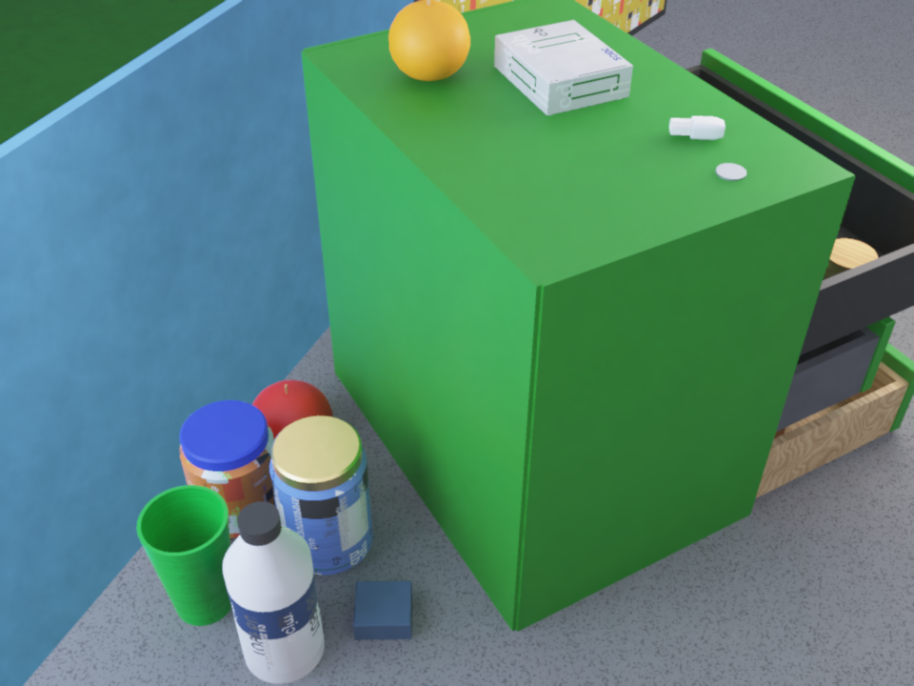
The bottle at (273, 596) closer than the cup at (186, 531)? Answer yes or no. Yes
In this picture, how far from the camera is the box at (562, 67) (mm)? ~753 mm
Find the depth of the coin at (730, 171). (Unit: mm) ~690 mm
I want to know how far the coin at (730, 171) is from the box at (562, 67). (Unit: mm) ~155 mm
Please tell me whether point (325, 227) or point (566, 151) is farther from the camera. Point (325, 227)
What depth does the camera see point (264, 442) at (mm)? ~864 mm
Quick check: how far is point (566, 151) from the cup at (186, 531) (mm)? ~439 mm
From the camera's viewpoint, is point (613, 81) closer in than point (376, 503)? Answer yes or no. Yes
